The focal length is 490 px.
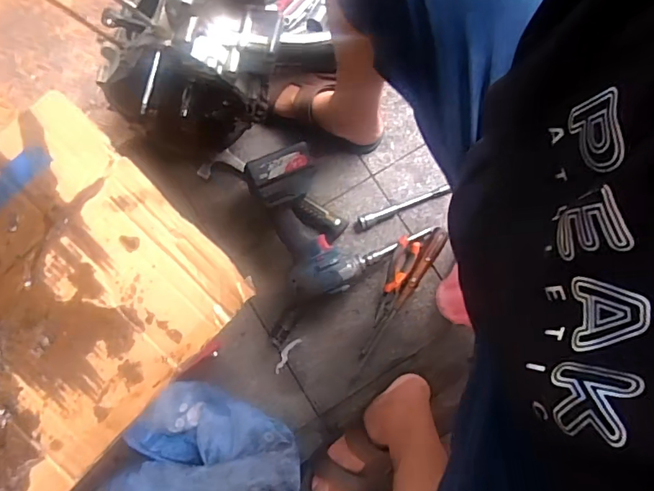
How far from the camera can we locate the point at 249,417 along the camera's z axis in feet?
2.572

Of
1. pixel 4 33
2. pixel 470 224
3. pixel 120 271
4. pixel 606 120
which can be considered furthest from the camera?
pixel 4 33

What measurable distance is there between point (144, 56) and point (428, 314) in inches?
23.02

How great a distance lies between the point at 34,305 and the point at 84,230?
0.287 feet

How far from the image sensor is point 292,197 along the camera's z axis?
783 mm

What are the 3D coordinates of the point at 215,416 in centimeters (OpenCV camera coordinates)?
(-17.3, 26.6, 76.1)

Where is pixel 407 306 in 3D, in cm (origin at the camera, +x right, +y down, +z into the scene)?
(13.7, 10.4, 84.6)

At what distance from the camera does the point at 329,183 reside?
885mm

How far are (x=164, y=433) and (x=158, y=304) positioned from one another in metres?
0.370

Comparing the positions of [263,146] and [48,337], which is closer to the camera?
[48,337]

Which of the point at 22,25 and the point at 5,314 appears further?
the point at 22,25

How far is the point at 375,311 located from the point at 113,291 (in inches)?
18.39

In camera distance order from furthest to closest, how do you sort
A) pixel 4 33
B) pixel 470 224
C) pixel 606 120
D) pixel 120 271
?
pixel 4 33 > pixel 120 271 > pixel 470 224 > pixel 606 120

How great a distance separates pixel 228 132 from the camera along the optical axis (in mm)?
732

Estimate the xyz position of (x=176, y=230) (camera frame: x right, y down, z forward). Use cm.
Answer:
(-15.5, -1.6, 50.1)

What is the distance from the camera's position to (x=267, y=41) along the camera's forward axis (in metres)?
0.603

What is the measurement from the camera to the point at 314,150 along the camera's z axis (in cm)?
89.1

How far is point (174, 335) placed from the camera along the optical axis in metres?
0.484

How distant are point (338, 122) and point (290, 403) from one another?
1.533 feet

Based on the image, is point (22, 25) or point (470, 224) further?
point (22, 25)

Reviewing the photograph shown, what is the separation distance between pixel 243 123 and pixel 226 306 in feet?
1.043

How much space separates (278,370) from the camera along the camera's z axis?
2.675 ft

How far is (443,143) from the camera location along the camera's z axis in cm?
49.5
